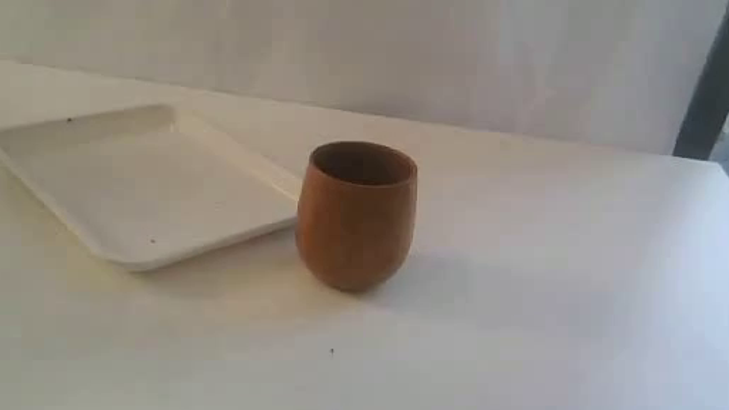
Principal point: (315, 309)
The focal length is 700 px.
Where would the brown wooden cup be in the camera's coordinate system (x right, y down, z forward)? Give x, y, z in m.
(0.023, -0.059, 0.398)

